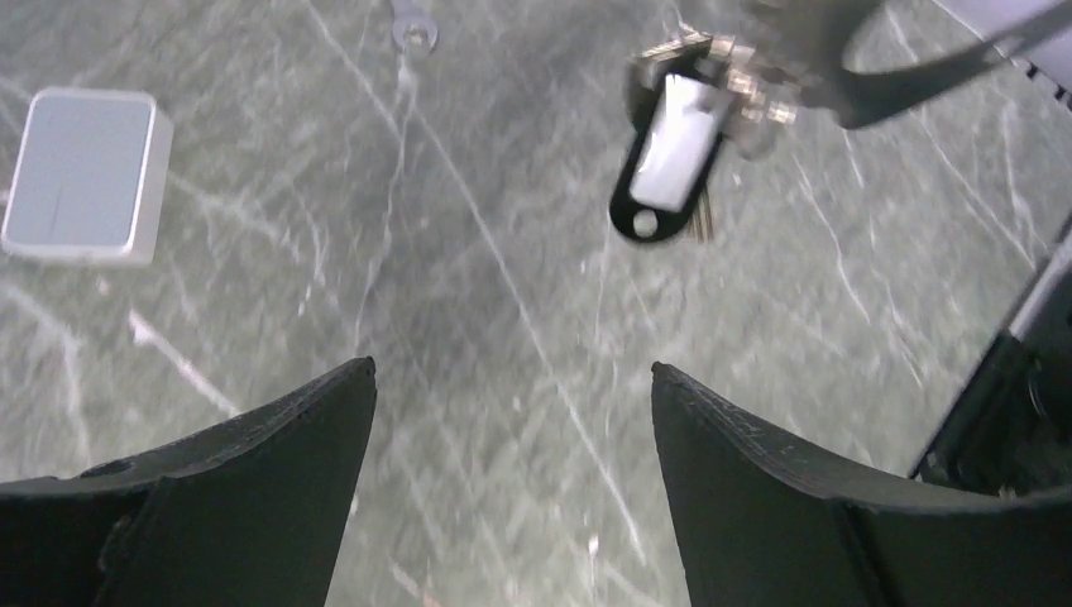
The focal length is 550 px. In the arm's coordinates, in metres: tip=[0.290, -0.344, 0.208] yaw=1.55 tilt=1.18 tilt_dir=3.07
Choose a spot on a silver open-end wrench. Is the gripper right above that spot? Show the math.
Silver open-end wrench: at (415, 30)
Spot straight below the gripper: (484, 425)
Error right in the picture ≈ -0.060 m
Error up in the picture ≈ 0.275 m
Picture right, in the arm's axes = (cos(yaw), sin(yaw)) = (cos(1.55), sin(1.55)) = (0.021, 1.000)
Picture up, in the arm's axes = (-sin(yaw), cos(yaw)) = (-1.000, 0.021)
Move = error right × picture right + error up × picture up = -0.060 × (0.021, 1.000) + 0.275 × (-1.000, 0.021) = (-0.276, -0.054) m
Goal = tip + move = (0.290, -0.344) + (-0.276, -0.054) = (0.014, -0.398) m
Length of the move = √((-0.276)² + (-0.054)²) = 0.281 m
Lined up (within 0.02 m)? 0.281 ≥ 0.02, so no
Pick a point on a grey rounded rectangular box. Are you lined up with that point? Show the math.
Grey rounded rectangular box: at (91, 167)
Spot straight below the gripper: (484, 425)
Error right in the picture ≈ -0.237 m
Error up in the picture ≈ 0.142 m
Picture right, in the arm's axes = (cos(yaw), sin(yaw)) = (cos(1.55), sin(1.55)) = (0.021, 1.000)
Picture up, in the arm's axes = (-sin(yaw), cos(yaw)) = (-1.000, 0.021)
Move = error right × picture right + error up × picture up = -0.237 × (0.021, 1.000) + 0.142 × (-1.000, 0.021) = (-0.147, -0.234) m
Goal = tip + move = (0.290, -0.344) + (-0.147, -0.234) = (0.143, -0.578) m
Length of the move = √((-0.147)² + (-0.234)²) = 0.276 m
Lined up (within 0.02 m)? 0.276 ≥ 0.02, so no
